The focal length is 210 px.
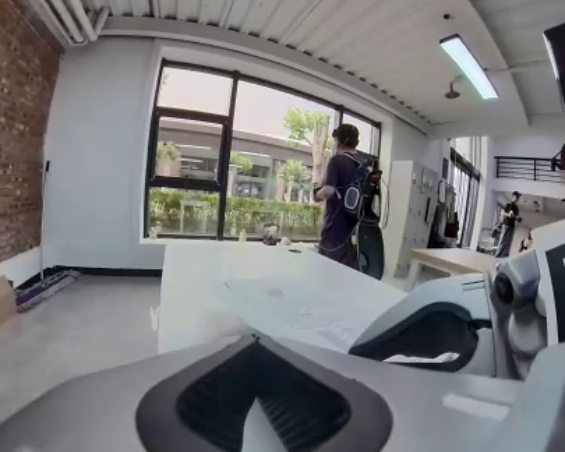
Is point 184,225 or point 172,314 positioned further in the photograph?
point 184,225

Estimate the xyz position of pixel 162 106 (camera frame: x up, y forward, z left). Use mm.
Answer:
(1455, 2078, 1384)

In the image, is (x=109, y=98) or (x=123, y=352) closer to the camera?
(x=123, y=352)

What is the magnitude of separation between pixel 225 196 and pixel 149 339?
6.033 feet

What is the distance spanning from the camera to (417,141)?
3.736m

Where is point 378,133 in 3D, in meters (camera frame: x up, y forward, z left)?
(1.670, 3.568, -1.763)

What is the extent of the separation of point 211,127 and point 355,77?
7.283ft

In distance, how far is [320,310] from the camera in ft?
1.272

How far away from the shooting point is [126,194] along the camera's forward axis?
1.860 meters

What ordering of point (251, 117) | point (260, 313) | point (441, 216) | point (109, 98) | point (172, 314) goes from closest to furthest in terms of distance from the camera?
point (172, 314) → point (260, 313) → point (109, 98) → point (251, 117) → point (441, 216)

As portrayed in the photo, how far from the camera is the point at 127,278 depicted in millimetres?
1935

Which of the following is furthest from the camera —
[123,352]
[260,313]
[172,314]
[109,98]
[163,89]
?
[163,89]

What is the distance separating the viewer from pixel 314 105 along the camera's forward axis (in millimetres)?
3024

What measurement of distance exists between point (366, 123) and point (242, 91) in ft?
7.332

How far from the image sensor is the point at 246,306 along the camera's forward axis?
36.3 centimetres

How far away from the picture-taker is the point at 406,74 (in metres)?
2.453

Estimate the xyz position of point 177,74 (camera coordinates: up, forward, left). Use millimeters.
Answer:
(1916, 2102, 1234)

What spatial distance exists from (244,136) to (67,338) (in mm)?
2805

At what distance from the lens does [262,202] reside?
113.55 inches

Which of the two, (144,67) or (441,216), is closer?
(144,67)

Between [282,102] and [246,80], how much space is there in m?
0.596

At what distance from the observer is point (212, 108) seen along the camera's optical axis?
7.772 feet

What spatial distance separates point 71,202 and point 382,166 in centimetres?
449.7
